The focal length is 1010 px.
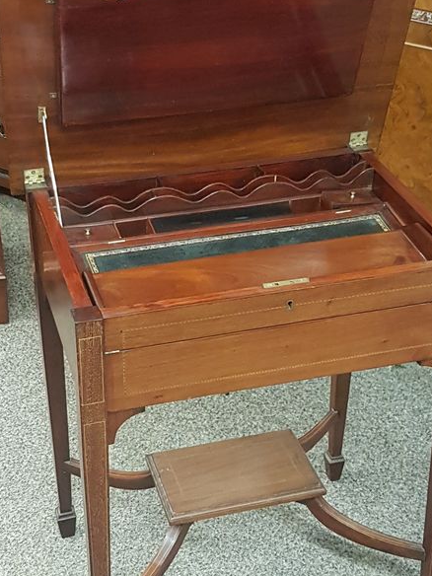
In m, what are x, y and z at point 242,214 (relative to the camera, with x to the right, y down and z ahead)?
(0.05, -0.15, 2.00)

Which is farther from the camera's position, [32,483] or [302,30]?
[32,483]

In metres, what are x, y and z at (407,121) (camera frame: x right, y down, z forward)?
(0.54, -0.46, 2.82)

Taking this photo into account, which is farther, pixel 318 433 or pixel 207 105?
pixel 318 433

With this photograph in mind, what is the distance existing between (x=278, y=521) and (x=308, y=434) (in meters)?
0.22

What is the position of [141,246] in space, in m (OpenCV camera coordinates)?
(-0.13, -0.07, 1.81)

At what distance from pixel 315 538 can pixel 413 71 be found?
1.28m

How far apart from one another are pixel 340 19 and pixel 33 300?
167 cm

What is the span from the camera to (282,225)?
74.4 inches

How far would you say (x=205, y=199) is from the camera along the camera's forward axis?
6.42 feet

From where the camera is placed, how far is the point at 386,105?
2.04 m

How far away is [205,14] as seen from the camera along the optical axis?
67.7 inches

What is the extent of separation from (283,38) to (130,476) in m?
1.00

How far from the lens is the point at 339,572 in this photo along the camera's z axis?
225 centimetres

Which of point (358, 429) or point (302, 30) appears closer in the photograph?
point (302, 30)

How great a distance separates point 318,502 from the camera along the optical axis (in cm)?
206

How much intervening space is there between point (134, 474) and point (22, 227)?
160 cm

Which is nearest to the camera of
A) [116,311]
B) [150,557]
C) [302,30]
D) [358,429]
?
[116,311]

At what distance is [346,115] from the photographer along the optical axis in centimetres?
203

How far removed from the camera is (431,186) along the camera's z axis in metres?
2.86

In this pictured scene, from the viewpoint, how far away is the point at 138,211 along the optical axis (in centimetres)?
192

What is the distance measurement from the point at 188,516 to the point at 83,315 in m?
0.60

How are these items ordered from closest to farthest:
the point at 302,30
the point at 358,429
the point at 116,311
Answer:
the point at 116,311 → the point at 302,30 → the point at 358,429
